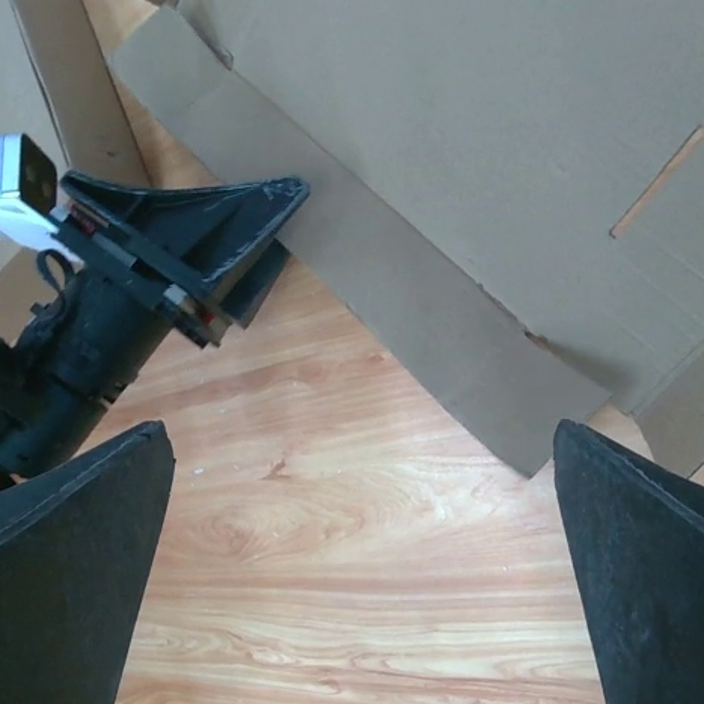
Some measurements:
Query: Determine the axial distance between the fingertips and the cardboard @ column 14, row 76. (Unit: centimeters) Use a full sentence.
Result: The forward offset of the cardboard @ column 14, row 76 from the gripper's fingertips along the gripper's pointing direction is 34.6 cm.
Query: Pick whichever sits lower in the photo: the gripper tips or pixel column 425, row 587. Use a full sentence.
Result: In the photo, pixel column 425, row 587 appears lower than the gripper tips.
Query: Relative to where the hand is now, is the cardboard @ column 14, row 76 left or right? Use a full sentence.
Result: In the photo, the cardboard @ column 14, row 76 is found to the left of the gripper.
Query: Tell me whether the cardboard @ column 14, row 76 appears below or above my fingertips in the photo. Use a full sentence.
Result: In the photo, the cardboard @ column 14, row 76 is above the fingertips.
